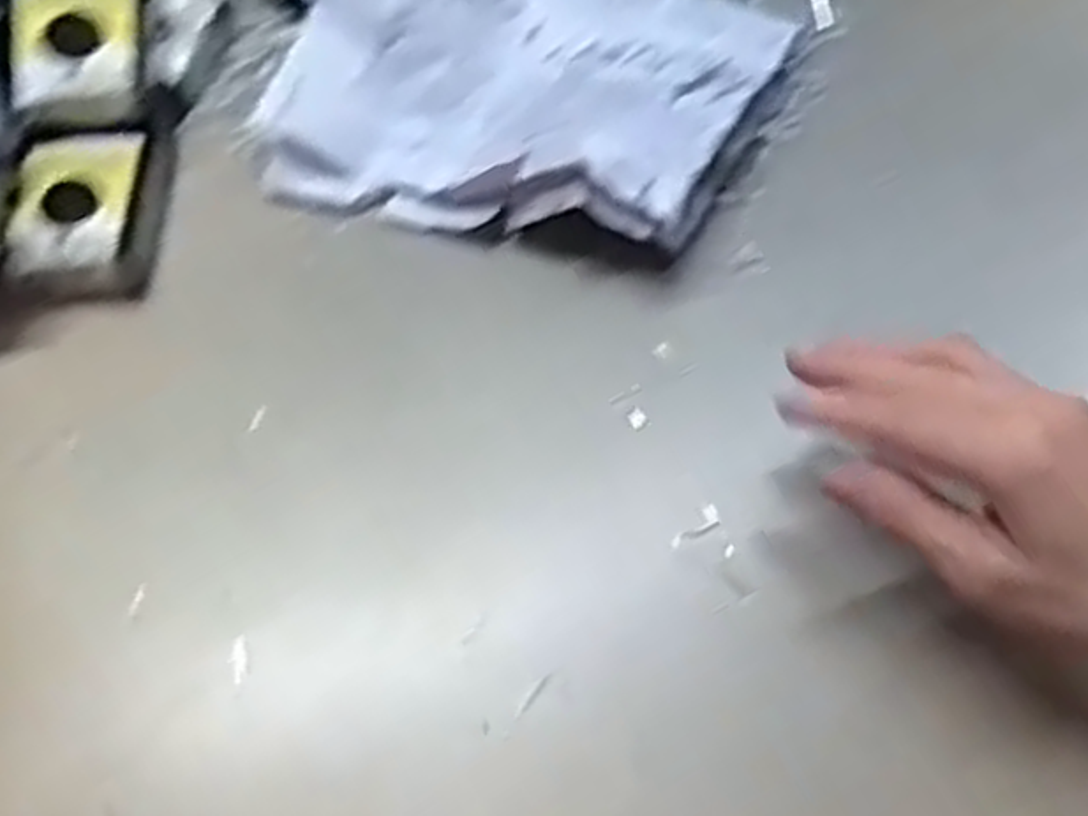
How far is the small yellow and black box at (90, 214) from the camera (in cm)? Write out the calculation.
Edge pixels: (8, 214), (167, 214)
Real span ≈ 6.4 cm
Apparent span = 167 - 8 = 159 px
Focal length ≈ 1300 px
Distance from the camera = focal length · real span / apparent span = 1300 · 6.4 / 159 = 52.3 cm
